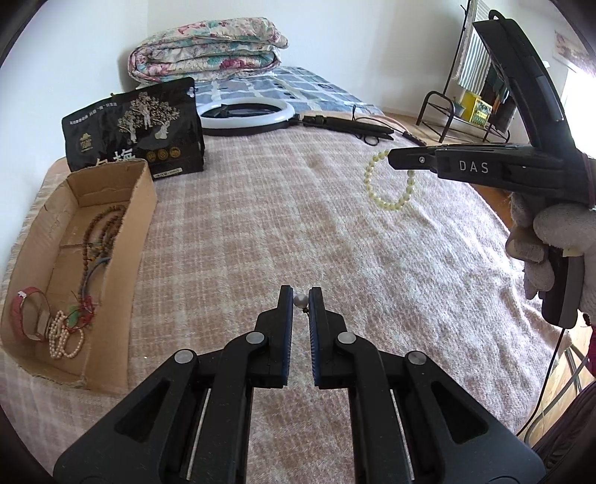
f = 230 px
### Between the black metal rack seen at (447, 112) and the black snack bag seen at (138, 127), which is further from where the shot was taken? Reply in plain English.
The farther one is the black metal rack.

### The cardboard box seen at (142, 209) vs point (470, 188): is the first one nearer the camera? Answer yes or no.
yes

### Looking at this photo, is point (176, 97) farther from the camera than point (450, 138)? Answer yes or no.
no

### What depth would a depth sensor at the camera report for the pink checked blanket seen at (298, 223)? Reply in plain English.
That's 0.273 m.

